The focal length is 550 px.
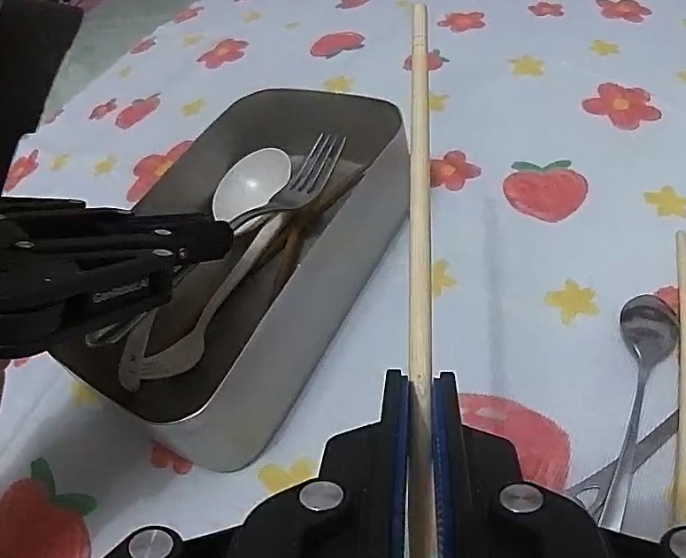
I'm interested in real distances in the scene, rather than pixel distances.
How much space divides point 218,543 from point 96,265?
0.404ft

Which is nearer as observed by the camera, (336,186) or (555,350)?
(555,350)

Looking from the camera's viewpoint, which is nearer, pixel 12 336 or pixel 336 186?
pixel 12 336

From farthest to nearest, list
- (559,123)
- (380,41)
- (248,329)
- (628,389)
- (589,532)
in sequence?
(380,41) → (559,123) → (248,329) → (628,389) → (589,532)

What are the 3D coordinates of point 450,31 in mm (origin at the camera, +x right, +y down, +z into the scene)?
(91, -220, 443)

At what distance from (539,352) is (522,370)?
1.2 cm

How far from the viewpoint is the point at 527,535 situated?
2.80 inches

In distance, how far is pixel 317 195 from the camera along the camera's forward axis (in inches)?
12.61

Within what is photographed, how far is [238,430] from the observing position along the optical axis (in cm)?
21.9

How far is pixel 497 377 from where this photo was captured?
0.768 feet

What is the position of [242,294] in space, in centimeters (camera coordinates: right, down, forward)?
(-5.5, 0.9, 29.9)

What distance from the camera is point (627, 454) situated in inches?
7.65

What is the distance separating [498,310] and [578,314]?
0.128ft

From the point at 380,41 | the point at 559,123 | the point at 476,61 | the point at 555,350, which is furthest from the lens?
the point at 380,41

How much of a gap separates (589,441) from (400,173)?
0.545 feet

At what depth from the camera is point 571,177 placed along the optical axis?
0.298 metres

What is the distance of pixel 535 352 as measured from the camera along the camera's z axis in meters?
0.237

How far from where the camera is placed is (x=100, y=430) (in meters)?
0.267

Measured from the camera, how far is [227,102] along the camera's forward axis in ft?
1.462

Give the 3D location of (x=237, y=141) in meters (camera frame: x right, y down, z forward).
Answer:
(-0.070, -0.088, 0.343)

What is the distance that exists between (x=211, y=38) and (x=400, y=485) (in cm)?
57.8

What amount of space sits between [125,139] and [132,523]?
342mm

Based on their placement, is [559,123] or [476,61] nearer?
[559,123]
